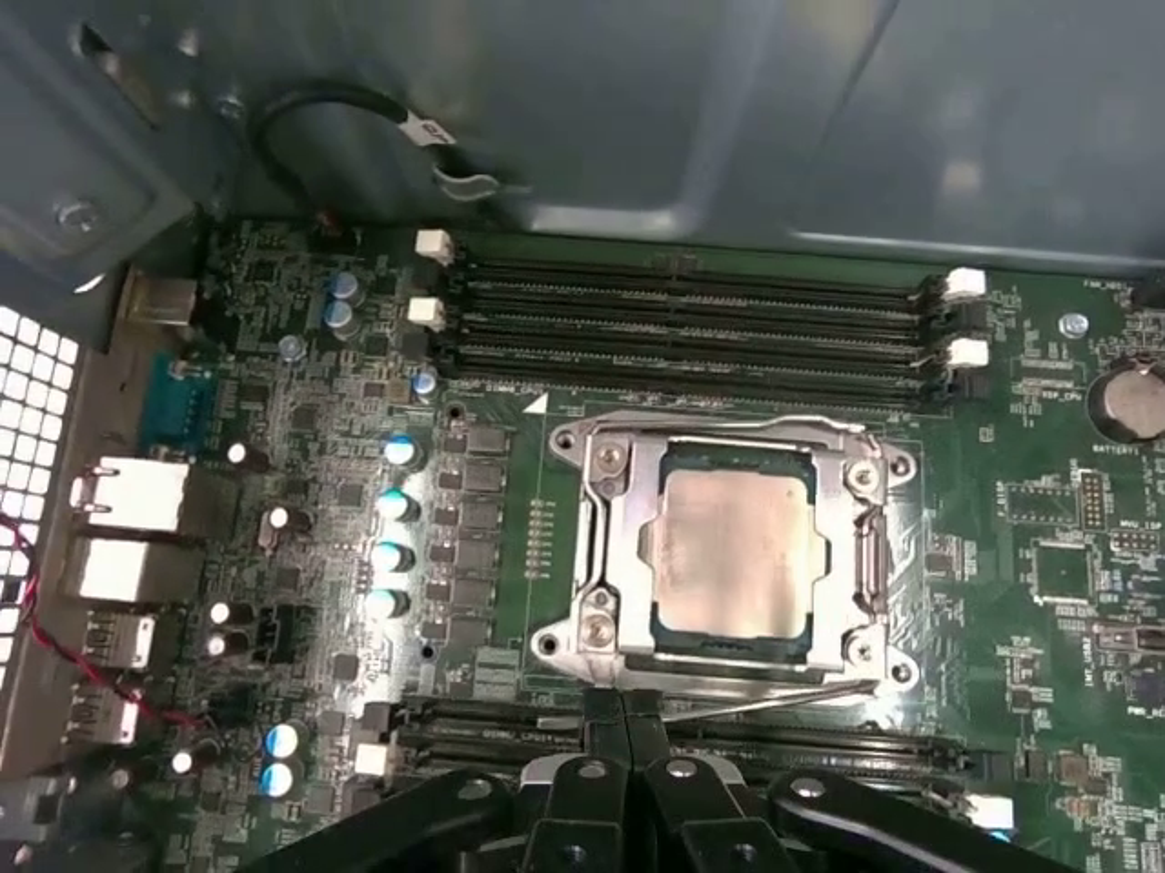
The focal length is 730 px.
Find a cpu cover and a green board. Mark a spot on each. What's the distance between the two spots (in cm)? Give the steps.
Cpu cover: pixel (619, 544), depth ≈ 19.2 cm
Green board: pixel (1073, 490), depth ≈ 20.1 cm
Offset in the image plane ≈ 12.9 cm
Depth offset = 20.1 - 19.2 = 0.9 cm
Straight-line distance = √(offset in the image plane² + depth offset²) = √(12.9² + 0.9²) = 12.9 cm
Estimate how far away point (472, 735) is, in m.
0.185
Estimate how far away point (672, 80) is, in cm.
15.5
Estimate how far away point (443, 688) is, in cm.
19.1
